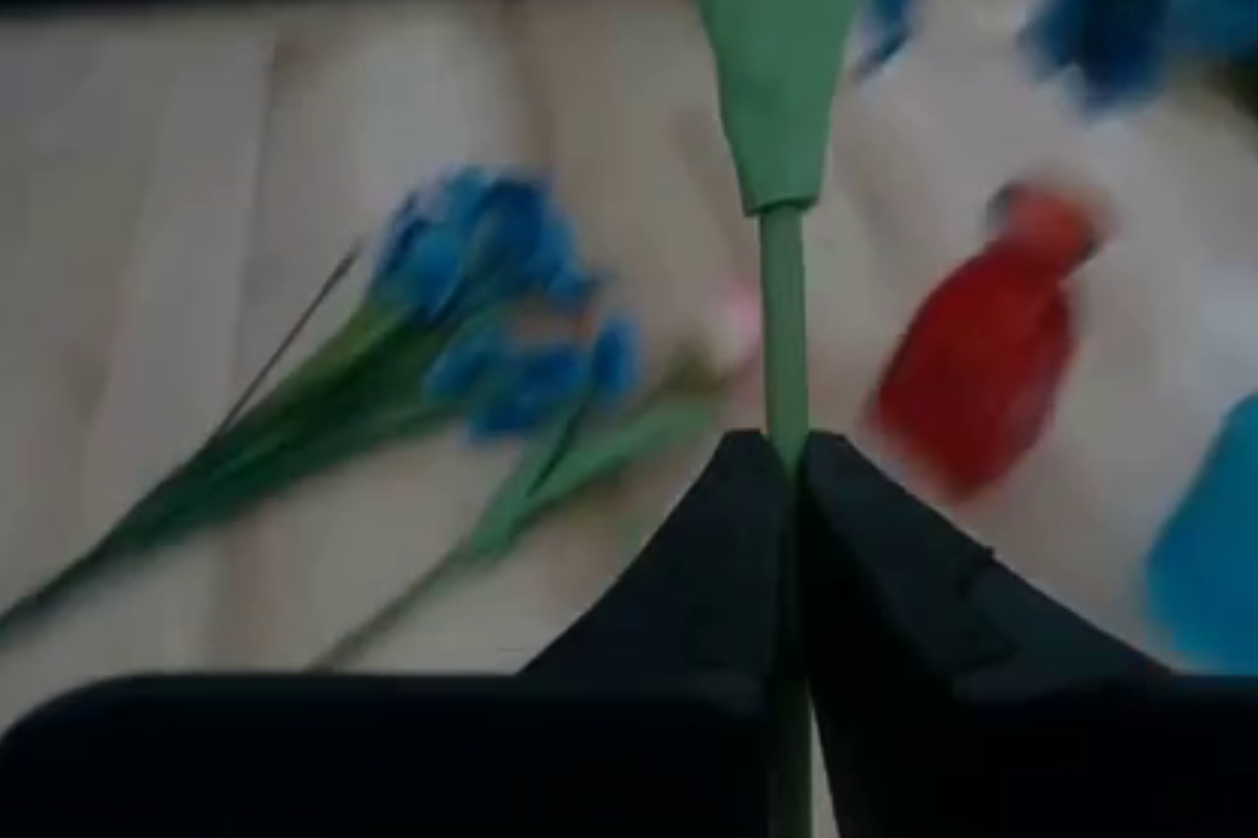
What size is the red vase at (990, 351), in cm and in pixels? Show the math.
Real size ≈ 11.2 cm
Edge pixels: (926, 471), (1076, 193)
Size in the image = sqrt((1076 - 926)^2 + (471 - 193)^2) = 316 px
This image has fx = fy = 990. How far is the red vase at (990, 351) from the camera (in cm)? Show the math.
Depth = focal length * real size / size in the image = 990 * 11.2 / 316 = 35.1 cm
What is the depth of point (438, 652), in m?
0.303
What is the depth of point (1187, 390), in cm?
40.1
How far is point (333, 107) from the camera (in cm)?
47.7
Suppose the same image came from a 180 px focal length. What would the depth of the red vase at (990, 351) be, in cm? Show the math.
Depth = focal length * real size / size in the image = 180 * 11.2 / 316 = 6.4 cm
